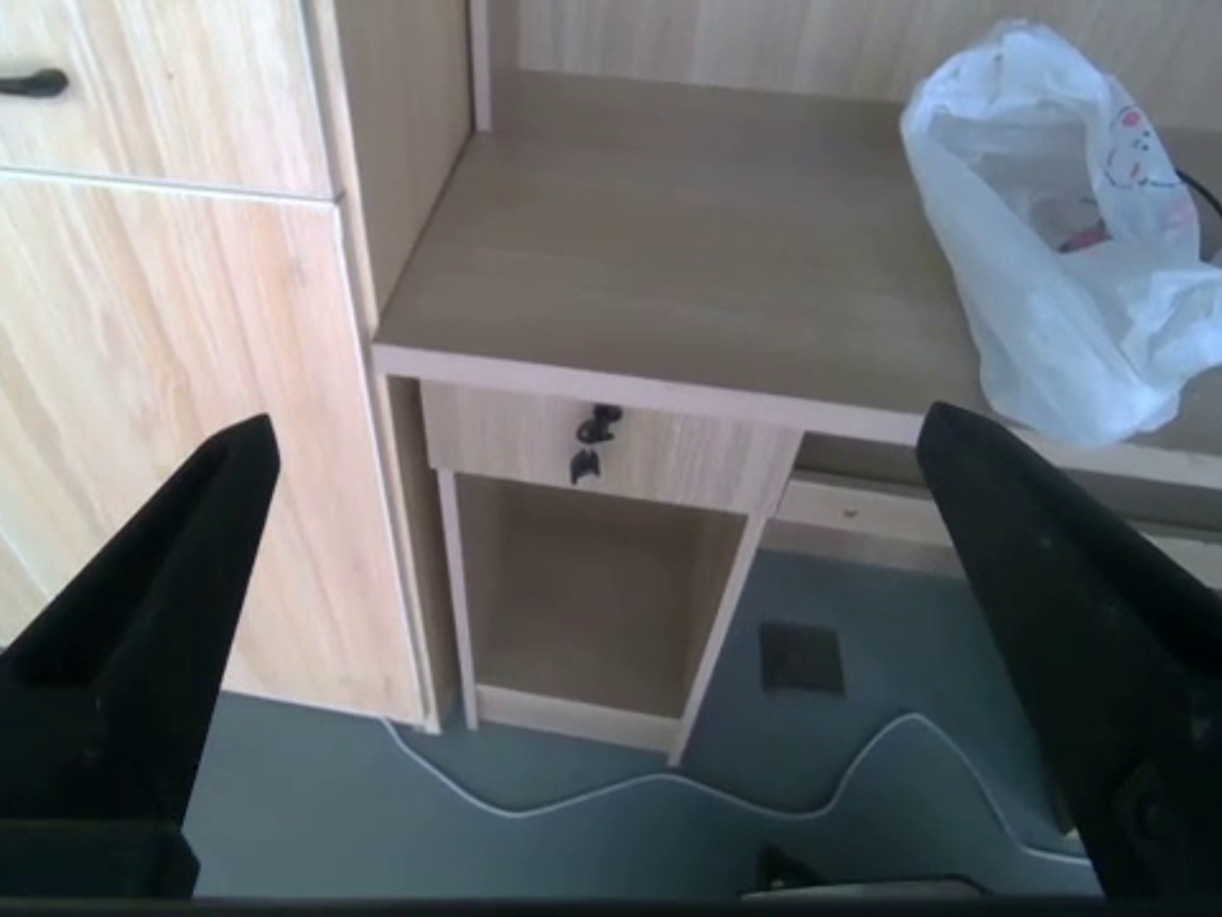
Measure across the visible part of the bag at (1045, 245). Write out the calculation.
True size ≈ 17.3 cm
Endpoints: (961, 297), (1172, 169)
Size in pixels = √((1172 − 961)² + (297 − 169)²) = 247 px
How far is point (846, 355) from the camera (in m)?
0.56
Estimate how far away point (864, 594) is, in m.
1.15
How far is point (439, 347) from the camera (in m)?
0.56
